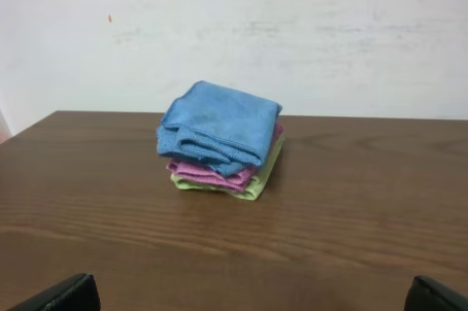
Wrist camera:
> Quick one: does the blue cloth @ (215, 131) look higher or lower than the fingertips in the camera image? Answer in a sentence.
The blue cloth @ (215, 131) is higher in the camera image.
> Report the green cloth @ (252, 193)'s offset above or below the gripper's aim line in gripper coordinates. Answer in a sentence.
For the arm to point straight at the green cloth @ (252, 193), its up/down shift in the gripper frame is 13 cm down.
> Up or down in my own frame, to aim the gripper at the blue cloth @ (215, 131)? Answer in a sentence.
To aim directly at the blue cloth @ (215, 131), the end effector must shift, in its own frame, down.
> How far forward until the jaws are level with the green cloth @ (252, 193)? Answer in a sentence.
The axial distance from the jaws to the green cloth @ (252, 193) is 28 cm.
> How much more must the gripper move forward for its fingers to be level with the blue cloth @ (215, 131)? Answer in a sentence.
To be level with the blue cloth @ (215, 131), the gripper must still advance 29 cm.
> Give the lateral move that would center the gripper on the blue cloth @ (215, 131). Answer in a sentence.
The lateral shift required before the jaws line up with the blue cloth @ (215, 131) is 4 cm left.
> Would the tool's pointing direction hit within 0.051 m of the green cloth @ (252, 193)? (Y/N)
N
